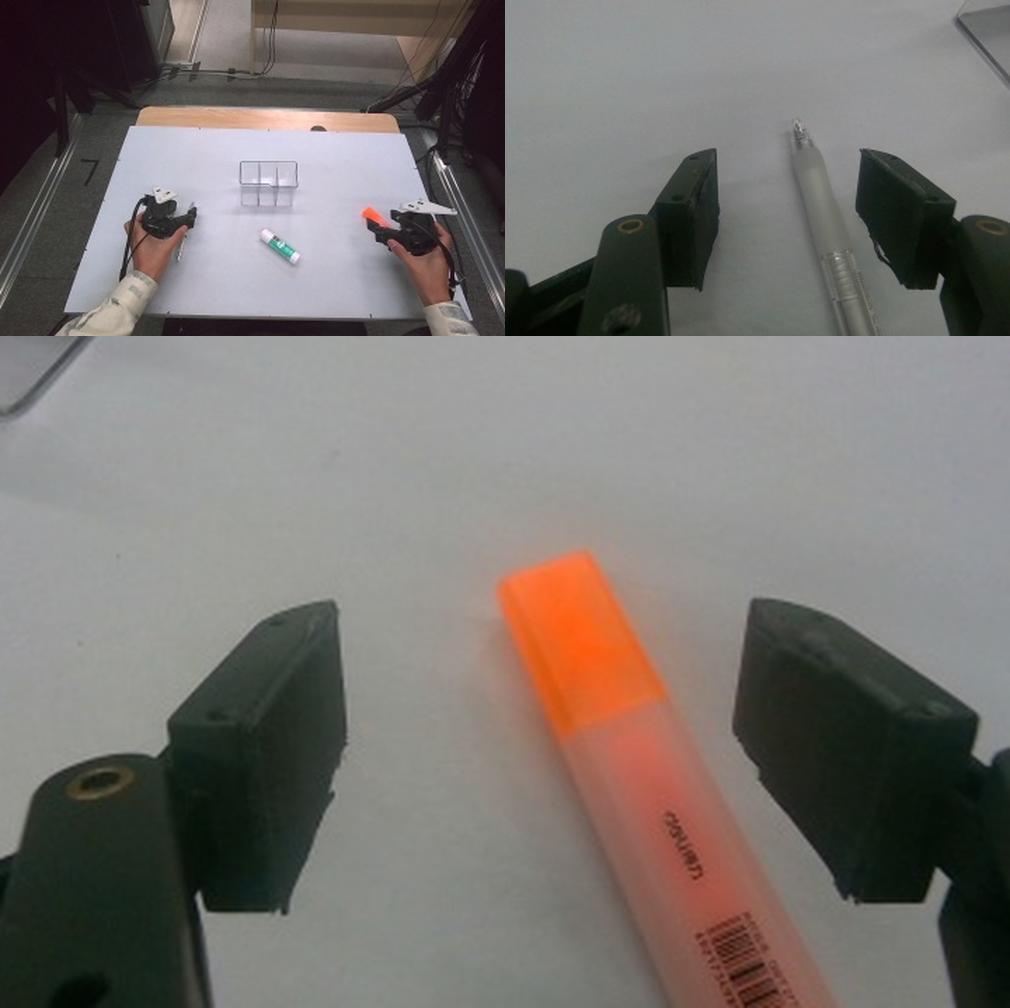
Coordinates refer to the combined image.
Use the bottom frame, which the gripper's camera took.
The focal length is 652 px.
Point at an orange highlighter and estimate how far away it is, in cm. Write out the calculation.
Position in the image: (640, 773)
Opposite edges: (595, 831), (707, 772)
Span in the image = √((707 − 595)² + (831 − 772)²) = 127 px
True span ≈ 2.4 cm
Distance from the camera = focal length × true span / span in the image = 652 × 2.4 / 127 = 12.3 cm
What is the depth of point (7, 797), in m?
0.142
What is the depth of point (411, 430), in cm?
19.0
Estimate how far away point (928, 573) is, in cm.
16.1
